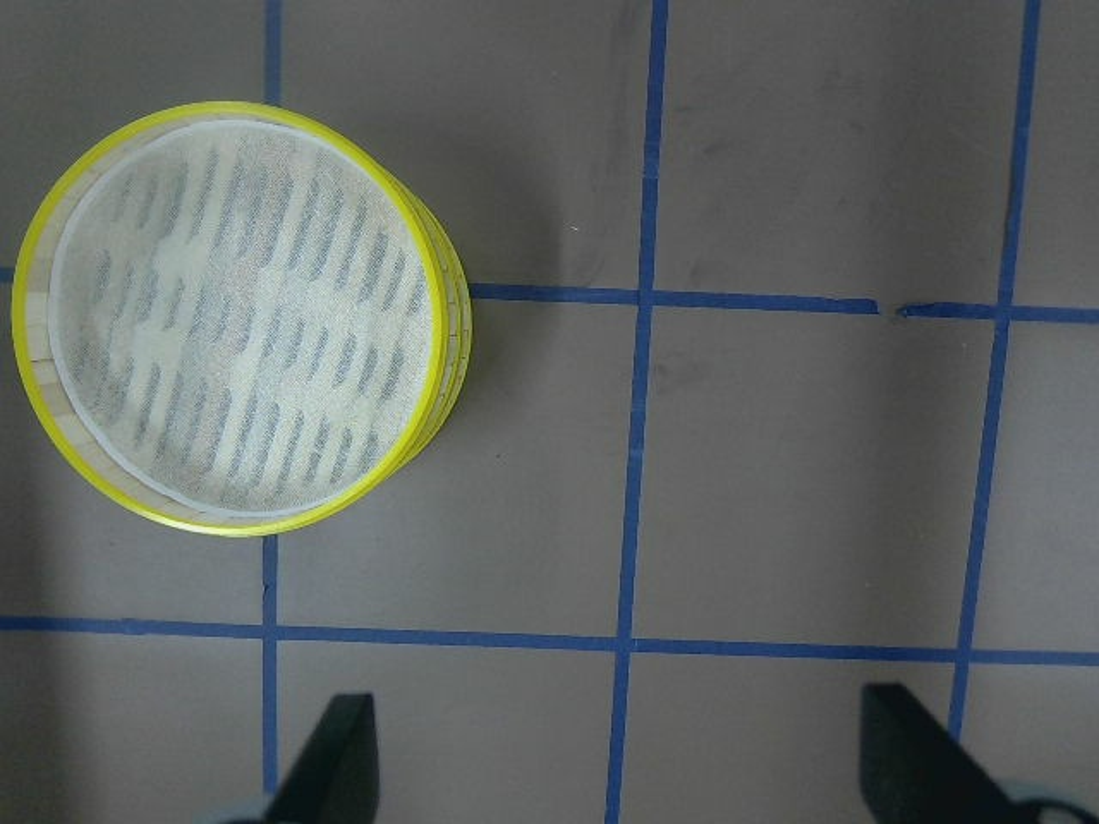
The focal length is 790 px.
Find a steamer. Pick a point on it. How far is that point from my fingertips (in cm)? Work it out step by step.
Where the fingertips would meet: at (613, 705), depth ≈ 16.0 cm
Steamer: at (241, 521), depth ≈ 42.5 cm
Forward = object depth − fingertip depth = 42.5 − 16.0 = 26.5 cm
Right of the fingertips ≈ -18.1 cm
Down from the fingertips ≈ 0.1 cm
Straight-line distance = √(forward² + right² + down²) = √(26.5² + (-18.1)² + 0.1²) = 32.1 cm
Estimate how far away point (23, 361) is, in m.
0.405
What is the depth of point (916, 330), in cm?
52.4
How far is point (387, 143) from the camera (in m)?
0.506
